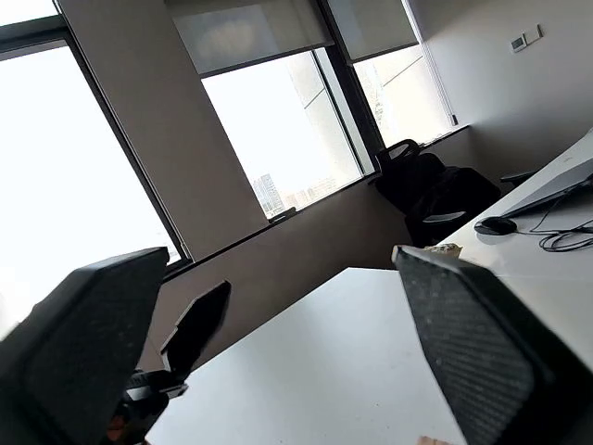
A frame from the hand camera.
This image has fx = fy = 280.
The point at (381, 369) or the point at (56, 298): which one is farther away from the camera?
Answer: The point at (381, 369).
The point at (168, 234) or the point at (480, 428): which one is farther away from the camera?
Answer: The point at (168, 234).
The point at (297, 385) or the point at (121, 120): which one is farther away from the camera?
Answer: The point at (121, 120).
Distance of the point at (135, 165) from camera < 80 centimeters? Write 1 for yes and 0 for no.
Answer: 0
